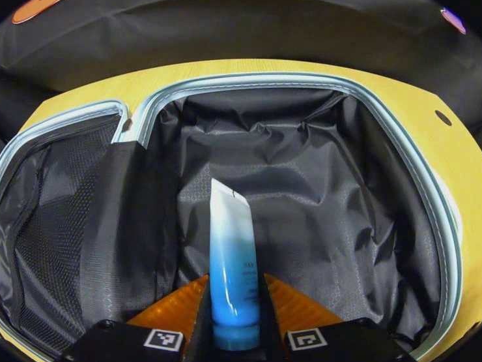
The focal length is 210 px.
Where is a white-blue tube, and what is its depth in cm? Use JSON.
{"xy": [233, 269], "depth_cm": 11.7}
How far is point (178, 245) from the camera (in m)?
0.151
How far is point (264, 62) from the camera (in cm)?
31.5
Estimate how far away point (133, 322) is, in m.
0.069
